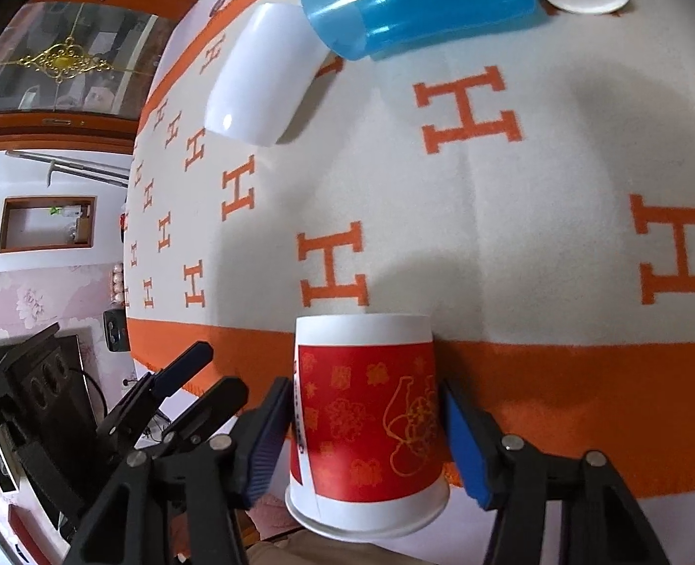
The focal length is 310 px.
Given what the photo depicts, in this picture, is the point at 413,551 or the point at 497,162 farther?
the point at 413,551

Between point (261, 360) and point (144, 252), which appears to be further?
point (144, 252)

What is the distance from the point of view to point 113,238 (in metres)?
1.217

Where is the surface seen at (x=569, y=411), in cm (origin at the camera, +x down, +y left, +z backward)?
(5.2, -9.1, -9.2)

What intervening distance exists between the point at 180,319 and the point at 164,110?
0.348 meters

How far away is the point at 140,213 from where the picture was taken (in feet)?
1.311

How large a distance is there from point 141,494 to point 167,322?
0.316m

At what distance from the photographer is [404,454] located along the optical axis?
8.4 cm

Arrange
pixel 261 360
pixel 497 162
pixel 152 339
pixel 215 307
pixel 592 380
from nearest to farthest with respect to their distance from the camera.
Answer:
pixel 592 380, pixel 497 162, pixel 261 360, pixel 215 307, pixel 152 339

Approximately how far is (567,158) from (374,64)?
118 mm

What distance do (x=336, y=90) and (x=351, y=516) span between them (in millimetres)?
211

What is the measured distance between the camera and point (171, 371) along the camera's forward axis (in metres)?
0.192

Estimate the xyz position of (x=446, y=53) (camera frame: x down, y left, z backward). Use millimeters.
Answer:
(-121, -49, -118)

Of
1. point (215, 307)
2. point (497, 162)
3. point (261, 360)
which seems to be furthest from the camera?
point (215, 307)

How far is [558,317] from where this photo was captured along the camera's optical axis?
0.319 feet

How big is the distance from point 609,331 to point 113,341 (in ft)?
5.570

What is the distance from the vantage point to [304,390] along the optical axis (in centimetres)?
9.7

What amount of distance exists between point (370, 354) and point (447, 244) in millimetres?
63

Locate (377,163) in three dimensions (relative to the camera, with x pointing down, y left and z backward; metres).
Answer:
(-0.061, -0.014, -0.145)

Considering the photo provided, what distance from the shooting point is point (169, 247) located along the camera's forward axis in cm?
30.9

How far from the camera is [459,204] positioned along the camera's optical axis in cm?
12.2

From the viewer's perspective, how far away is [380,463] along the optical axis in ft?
0.269

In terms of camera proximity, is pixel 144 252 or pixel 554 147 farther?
pixel 144 252
